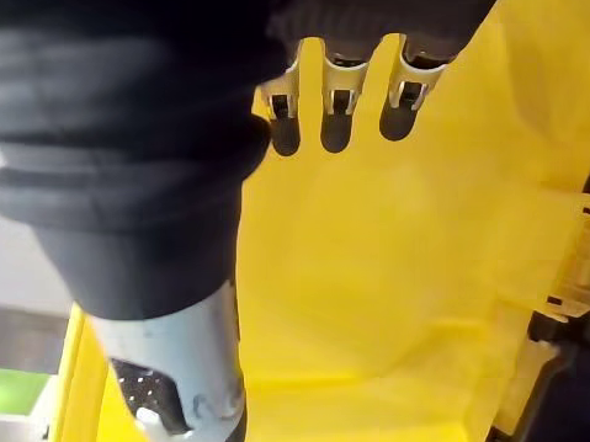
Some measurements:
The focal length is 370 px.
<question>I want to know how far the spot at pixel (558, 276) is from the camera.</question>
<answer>The z-distance from the camera to the spot at pixel (558, 276) is 0.265 meters.</answer>
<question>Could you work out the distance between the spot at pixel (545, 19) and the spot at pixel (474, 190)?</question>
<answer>The segment joining the spot at pixel (545, 19) and the spot at pixel (474, 190) has a length of 0.118 meters.</answer>
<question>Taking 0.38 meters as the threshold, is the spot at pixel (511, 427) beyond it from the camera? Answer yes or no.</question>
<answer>No.</answer>
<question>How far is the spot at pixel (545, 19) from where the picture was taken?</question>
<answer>In this image, the depth of the spot at pixel (545, 19) is roughly 0.242 meters.</answer>
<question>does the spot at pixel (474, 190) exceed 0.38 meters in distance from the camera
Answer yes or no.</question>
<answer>No.</answer>
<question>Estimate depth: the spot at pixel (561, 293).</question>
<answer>From the viewpoint of this photo, the spot at pixel (561, 293) is 0.263 meters away.</answer>
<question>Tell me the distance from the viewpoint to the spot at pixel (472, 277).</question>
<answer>Measured from the camera, the spot at pixel (472, 277) is 0.279 meters away.</answer>
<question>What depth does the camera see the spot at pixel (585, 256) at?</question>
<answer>The spot at pixel (585, 256) is at a depth of 0.261 meters.</answer>
